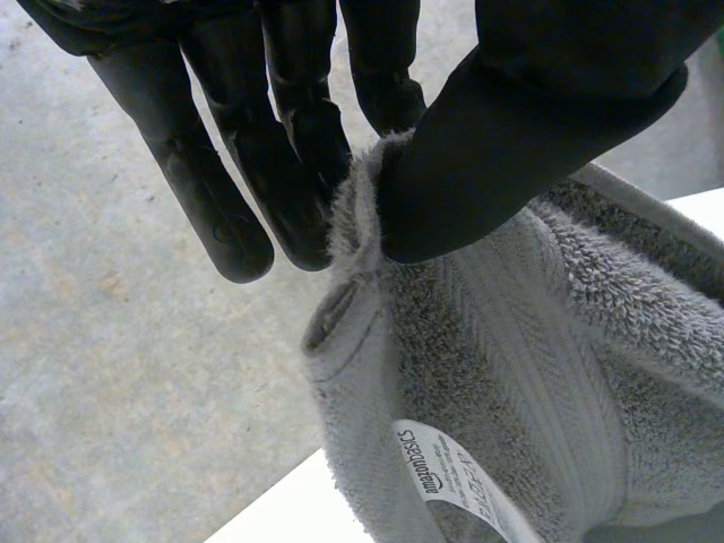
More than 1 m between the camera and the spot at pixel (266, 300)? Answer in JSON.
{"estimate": false}
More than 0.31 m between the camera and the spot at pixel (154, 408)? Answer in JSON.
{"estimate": true}
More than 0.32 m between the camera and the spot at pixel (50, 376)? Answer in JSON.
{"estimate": true}
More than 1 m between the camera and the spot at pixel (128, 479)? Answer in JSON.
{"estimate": false}
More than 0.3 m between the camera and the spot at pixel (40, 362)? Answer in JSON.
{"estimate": true}
